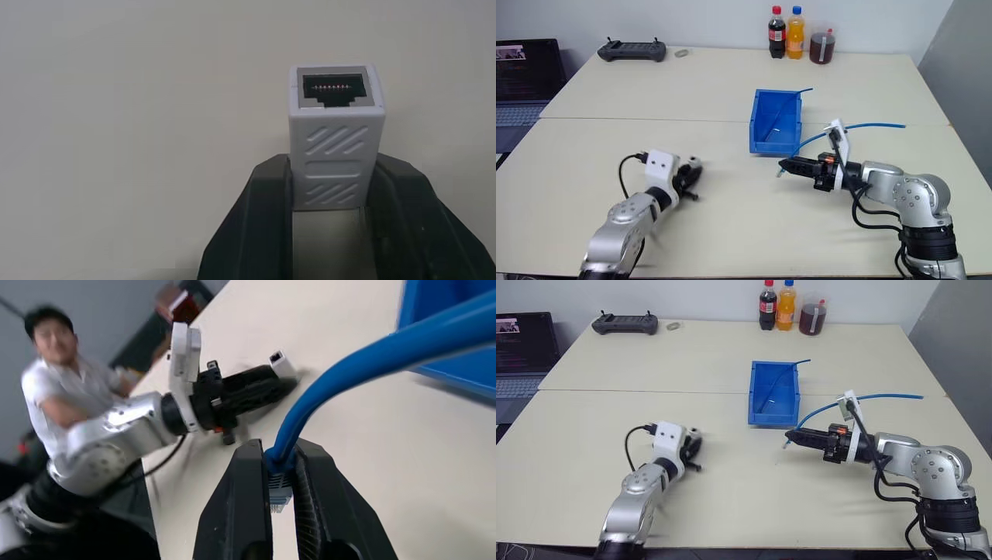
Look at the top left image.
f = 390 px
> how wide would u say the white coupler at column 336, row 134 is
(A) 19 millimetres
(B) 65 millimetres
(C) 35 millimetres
A
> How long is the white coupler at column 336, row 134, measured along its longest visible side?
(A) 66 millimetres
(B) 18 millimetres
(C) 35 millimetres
C
